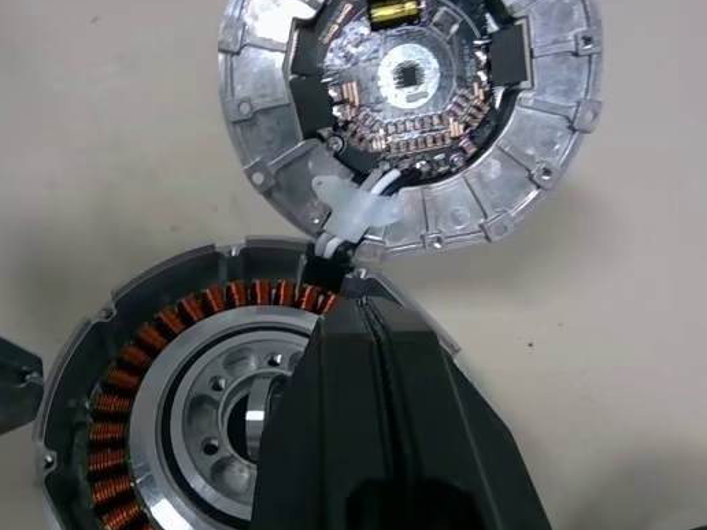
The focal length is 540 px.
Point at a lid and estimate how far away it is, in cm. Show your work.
Position in the image: (410, 70)
Endpoints: (221, 95), (598, 95)
Size in the image = 598 - 221 = 377 px
Real size ≈ 8.9 cm
Distance = focal length * real size / size in the image = 540 * 8.9 / 377 = 12.7 cm
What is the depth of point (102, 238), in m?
0.17
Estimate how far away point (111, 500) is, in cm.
10.4
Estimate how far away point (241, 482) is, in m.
0.11
